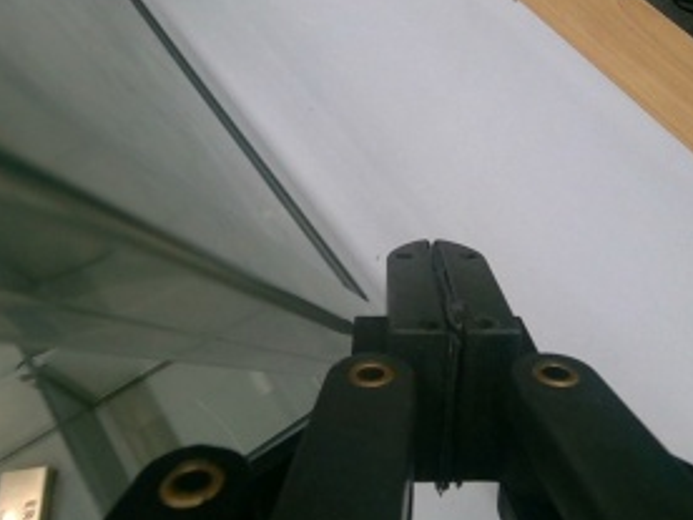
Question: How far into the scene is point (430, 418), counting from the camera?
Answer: ~8 cm

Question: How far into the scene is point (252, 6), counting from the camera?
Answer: ~27 cm

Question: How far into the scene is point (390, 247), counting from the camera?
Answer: ~21 cm

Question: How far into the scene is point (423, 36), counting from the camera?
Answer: ~26 cm

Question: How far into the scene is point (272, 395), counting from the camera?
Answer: ~18 cm

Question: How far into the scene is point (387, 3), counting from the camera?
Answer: ~27 cm

